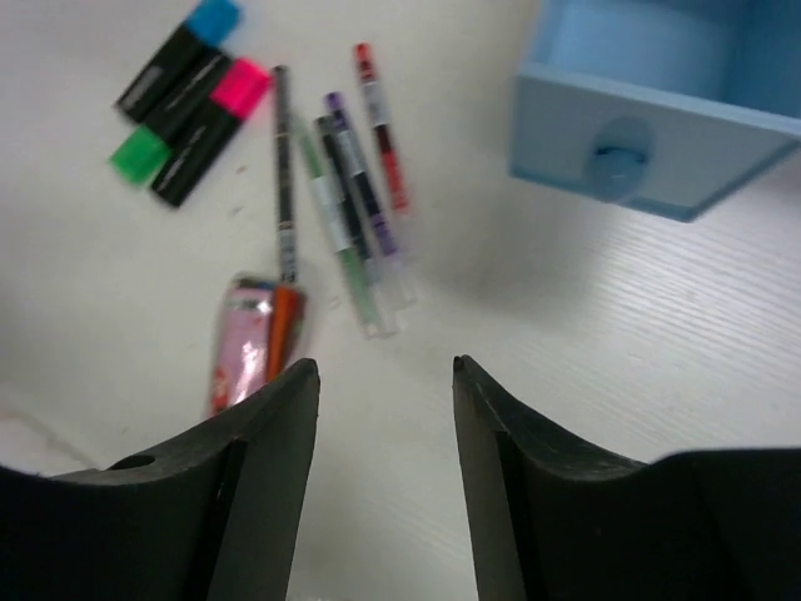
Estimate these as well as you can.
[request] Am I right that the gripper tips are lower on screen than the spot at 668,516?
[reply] no
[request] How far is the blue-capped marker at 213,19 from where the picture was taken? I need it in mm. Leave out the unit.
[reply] 317
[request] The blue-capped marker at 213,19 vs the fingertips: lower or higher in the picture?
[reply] higher
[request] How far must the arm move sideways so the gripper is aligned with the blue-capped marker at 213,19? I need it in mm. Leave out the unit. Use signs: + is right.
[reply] -116
